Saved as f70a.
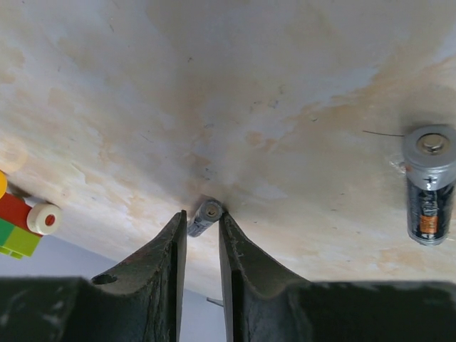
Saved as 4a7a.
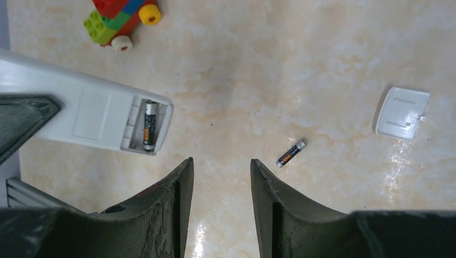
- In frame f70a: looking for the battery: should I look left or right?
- right
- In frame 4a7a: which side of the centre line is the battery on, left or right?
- right
